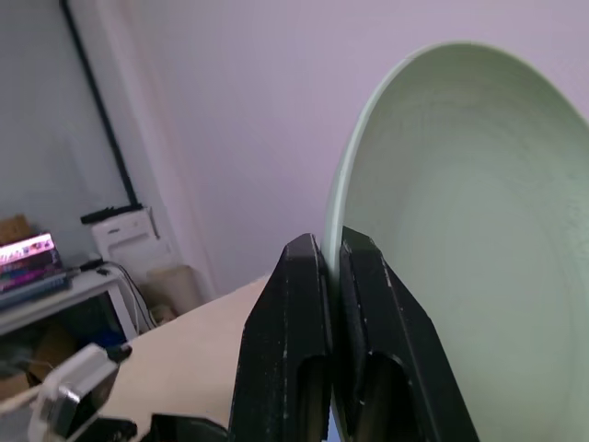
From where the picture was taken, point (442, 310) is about 13 centimetres away.
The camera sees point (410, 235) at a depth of 13 centimetres.
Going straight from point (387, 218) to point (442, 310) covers 4 centimetres.
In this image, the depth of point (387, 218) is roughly 12 centimetres.
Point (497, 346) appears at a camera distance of 14 centimetres.
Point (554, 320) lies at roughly 15 centimetres from the camera.
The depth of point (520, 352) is 14 centimetres.
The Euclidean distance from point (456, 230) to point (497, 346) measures 5 centimetres.
